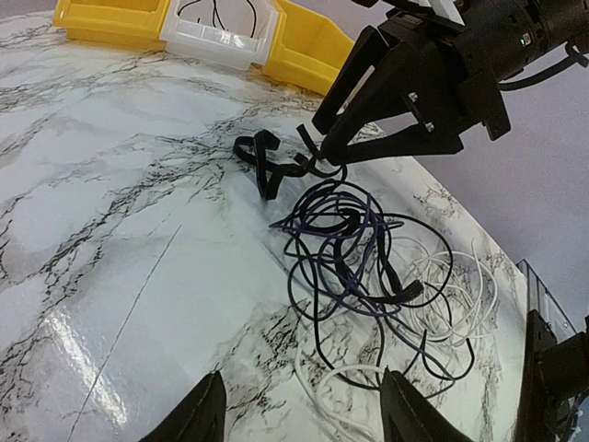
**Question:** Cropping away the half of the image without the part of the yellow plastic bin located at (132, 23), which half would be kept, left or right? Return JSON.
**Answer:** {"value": "left"}

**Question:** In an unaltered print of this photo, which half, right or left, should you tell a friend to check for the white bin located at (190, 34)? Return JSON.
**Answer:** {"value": "left"}

